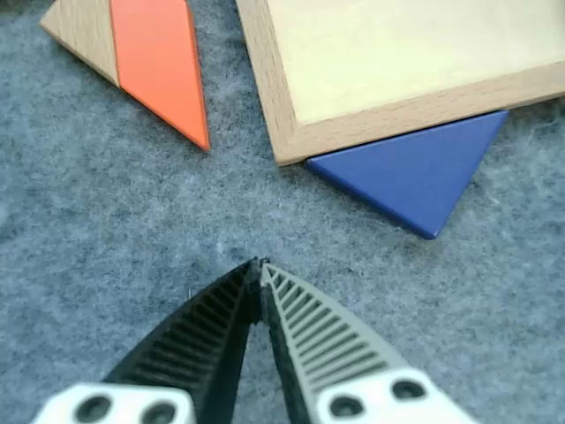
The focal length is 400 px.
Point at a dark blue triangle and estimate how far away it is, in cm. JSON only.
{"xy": [410, 172], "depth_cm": 12.4}
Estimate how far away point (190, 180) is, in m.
0.134
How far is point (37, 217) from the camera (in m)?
0.135
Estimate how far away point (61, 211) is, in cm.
13.5
